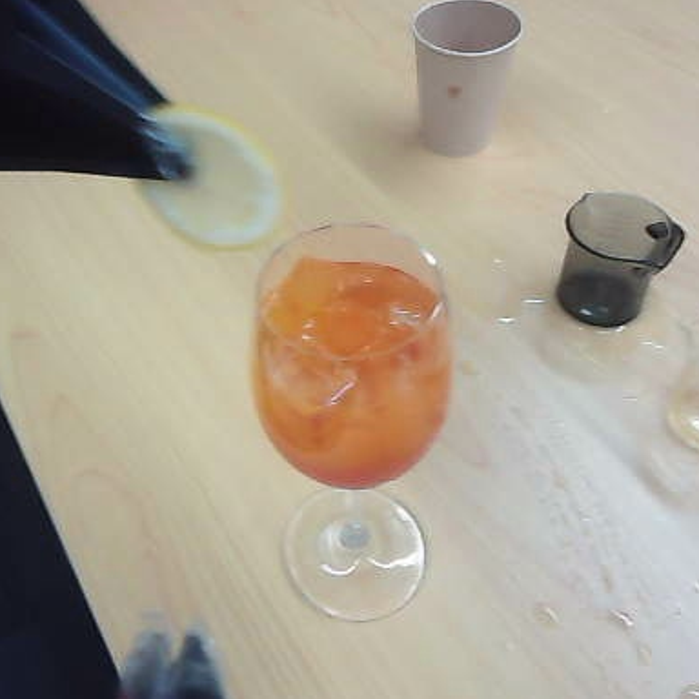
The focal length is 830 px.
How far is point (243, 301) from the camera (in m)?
0.56
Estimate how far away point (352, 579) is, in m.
0.42
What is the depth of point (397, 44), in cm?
73.8
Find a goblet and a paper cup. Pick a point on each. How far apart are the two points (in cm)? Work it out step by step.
Goblet: at (352, 372), depth ≈ 28.1 cm
Paper cup: at (463, 73), depth ≈ 57.0 cm
Gap across the image ≈ 22.0 cm
Depth gap = 57.0 - 28.1 = 28.9 cm
Straight-line distance = sqrt(gap across the image^2 + depth gap^2) = sqrt(22.0^2 + 28.9^2) = 36.3 cm
